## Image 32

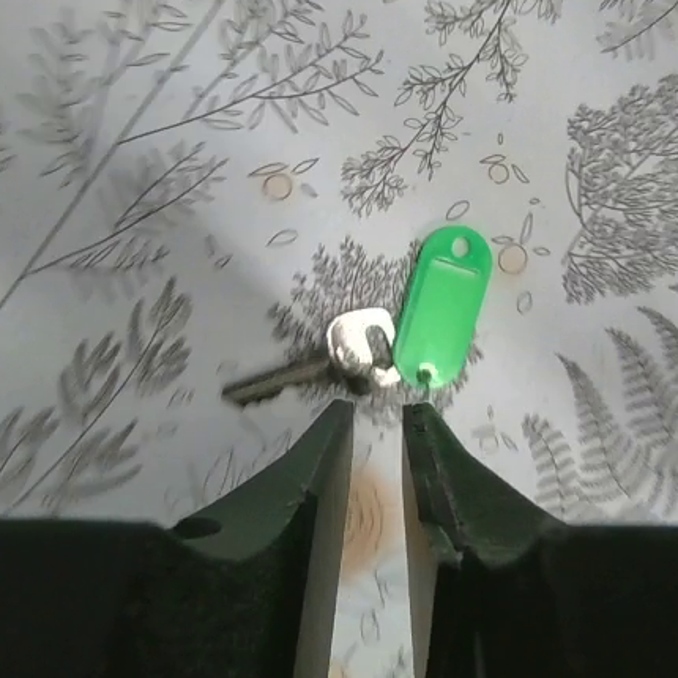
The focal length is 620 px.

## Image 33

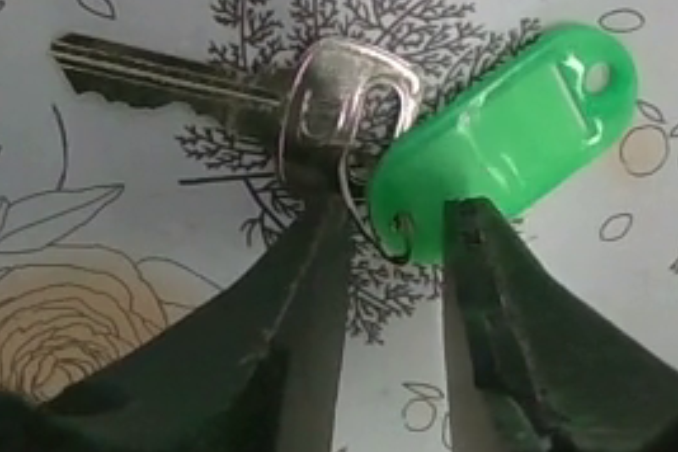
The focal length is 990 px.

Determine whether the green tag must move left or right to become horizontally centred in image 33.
Left.
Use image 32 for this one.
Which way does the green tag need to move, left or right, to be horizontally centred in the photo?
Left.
